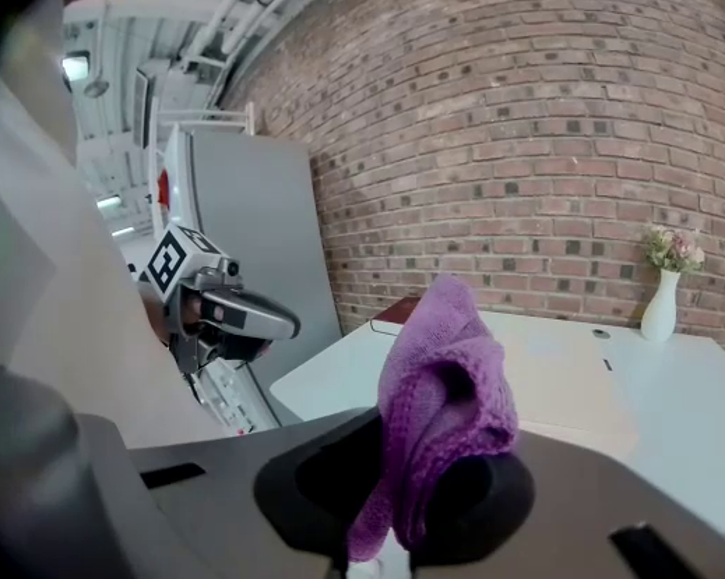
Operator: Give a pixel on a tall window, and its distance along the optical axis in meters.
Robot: No tall window in this image
Operator: Find a purple cloth and give the pixel.
Robot: column 440, row 391
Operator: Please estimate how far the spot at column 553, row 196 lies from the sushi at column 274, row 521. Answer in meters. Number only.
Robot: Not in this picture
